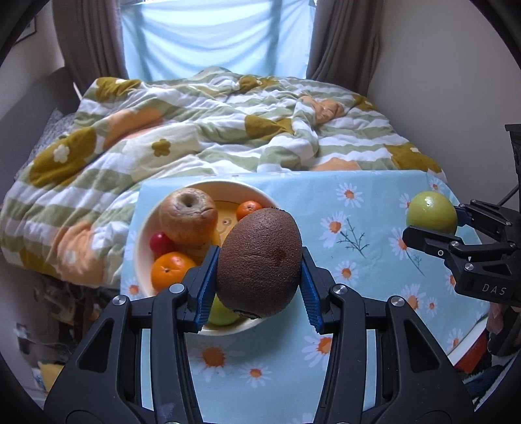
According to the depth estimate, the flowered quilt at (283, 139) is 22.4 inches from the camera.
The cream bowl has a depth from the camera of 10.9 inches.
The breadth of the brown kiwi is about 1.7 inches.
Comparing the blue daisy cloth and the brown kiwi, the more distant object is the blue daisy cloth.
